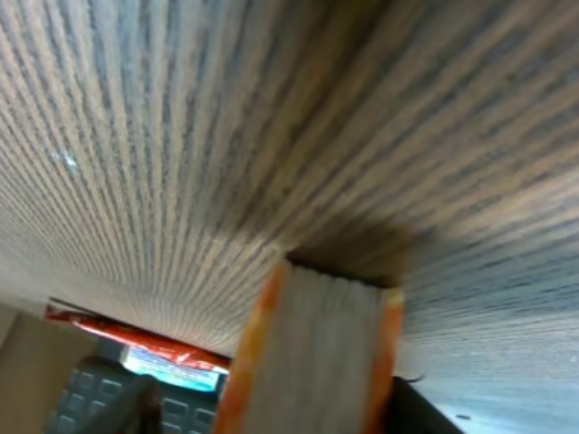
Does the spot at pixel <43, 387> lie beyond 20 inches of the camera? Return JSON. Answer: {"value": true}
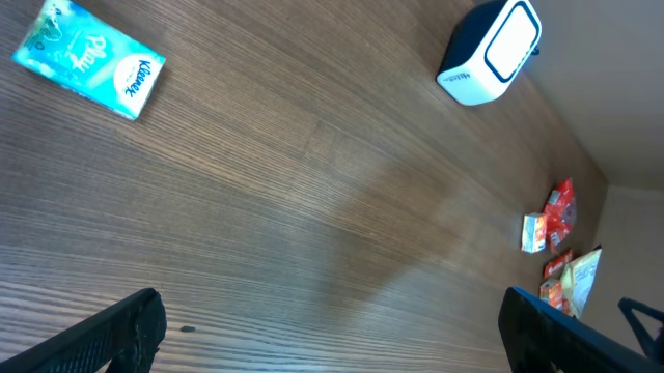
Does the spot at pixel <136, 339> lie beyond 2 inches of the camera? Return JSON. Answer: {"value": true}
